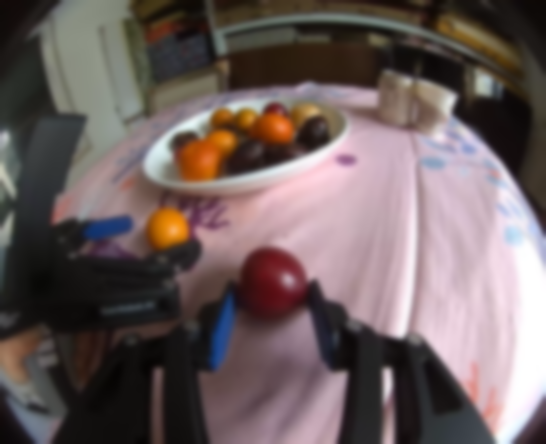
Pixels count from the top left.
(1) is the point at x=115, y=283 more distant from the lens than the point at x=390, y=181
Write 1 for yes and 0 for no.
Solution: 0
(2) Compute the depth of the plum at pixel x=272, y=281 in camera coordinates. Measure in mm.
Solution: 98 mm
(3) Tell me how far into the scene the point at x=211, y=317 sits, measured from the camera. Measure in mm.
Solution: 82 mm
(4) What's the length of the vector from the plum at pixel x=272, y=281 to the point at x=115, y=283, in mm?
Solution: 81 mm
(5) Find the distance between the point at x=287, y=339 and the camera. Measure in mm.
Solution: 109 mm
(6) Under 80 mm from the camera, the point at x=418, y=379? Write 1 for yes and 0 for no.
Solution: 1
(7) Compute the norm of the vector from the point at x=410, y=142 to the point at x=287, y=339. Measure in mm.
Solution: 282 mm
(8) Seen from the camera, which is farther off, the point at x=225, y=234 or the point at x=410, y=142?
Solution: the point at x=410, y=142
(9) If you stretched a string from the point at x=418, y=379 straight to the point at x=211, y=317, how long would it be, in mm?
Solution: 83 mm
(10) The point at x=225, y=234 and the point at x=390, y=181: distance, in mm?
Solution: 162 mm
